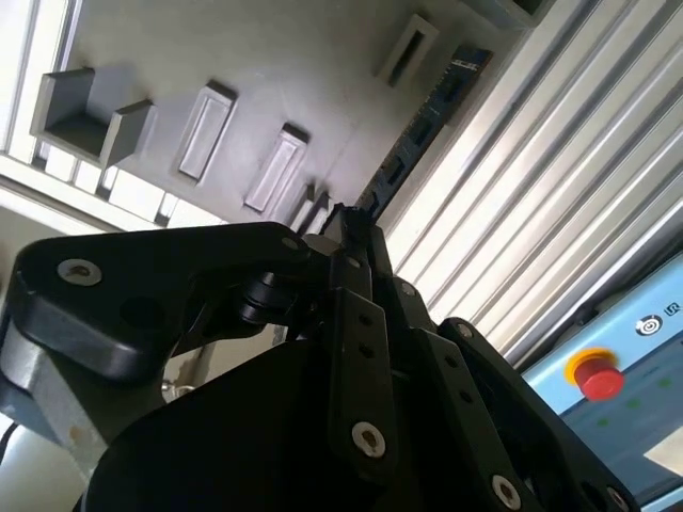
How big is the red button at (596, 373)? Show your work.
Physical size ≈ 2.9 cm
Edges: (588, 360), (611, 397)
Size in the image = √((611 - 588)² + (397 - 360)²) = 44 px
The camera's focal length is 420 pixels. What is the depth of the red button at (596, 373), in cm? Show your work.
Distance from the camera = focal length · physical size / size in the image = 420 · 2.9 / 44 = 27.7 cm
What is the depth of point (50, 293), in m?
0.06
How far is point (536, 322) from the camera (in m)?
0.33
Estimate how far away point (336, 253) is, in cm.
12.6
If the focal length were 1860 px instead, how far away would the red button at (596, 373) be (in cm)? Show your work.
Distance from the camera = focal length · physical size / size in the image = 1860 · 2.9 / 44 = 122.6 cm
